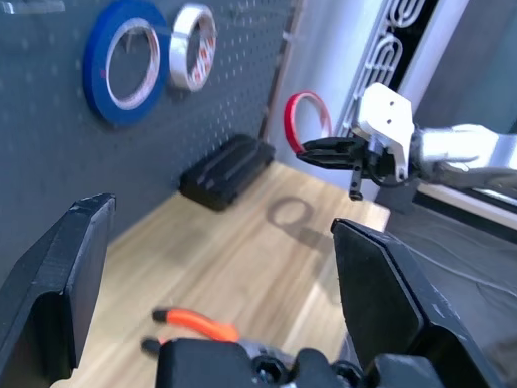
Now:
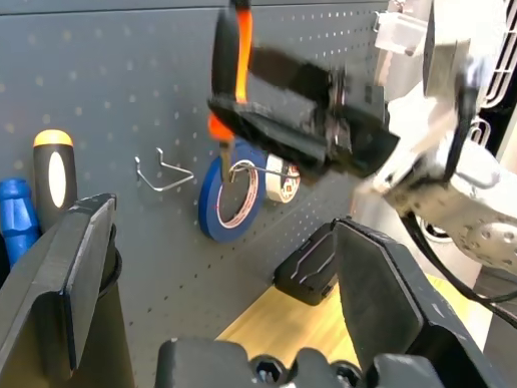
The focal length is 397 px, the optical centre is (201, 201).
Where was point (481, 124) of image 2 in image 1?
[394, 44]
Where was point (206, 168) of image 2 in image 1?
[92, 22]
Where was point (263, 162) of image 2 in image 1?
[166, 32]
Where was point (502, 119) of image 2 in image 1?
[414, 41]
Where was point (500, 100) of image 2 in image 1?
[414, 20]
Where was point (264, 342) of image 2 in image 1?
[163, 246]
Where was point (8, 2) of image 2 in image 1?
out of view
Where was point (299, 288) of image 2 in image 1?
[206, 194]
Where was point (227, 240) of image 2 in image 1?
[122, 124]
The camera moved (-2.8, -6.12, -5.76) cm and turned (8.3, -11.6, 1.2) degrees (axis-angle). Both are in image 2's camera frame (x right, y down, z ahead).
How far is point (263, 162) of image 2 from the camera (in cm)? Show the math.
Match in image 1: (166, 32)
Lens distortion: small
Corrected for the turn = (166, 32) rotated by (-8.3, 11.6, -1.2) degrees = (244, 96)
Shift in y = 96 − 162 = -66 px
Pixels from centre = 96 − 201 = -105 px
Depth = (focal length × move down − pixels from centre × move ahead) ÷ shift = (397 × (-6.12) − (-105) × (-5.76)) ÷ (-66) = (-2429.64 − 604.8) ÷ (-66) = -3034.44 ÷ (-66) = 46.0 cm
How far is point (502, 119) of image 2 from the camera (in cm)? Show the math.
Match in image 1: (414, 41)
Lens distortion: too large to triangulate
Estimated depth ≈ 84.5 cm
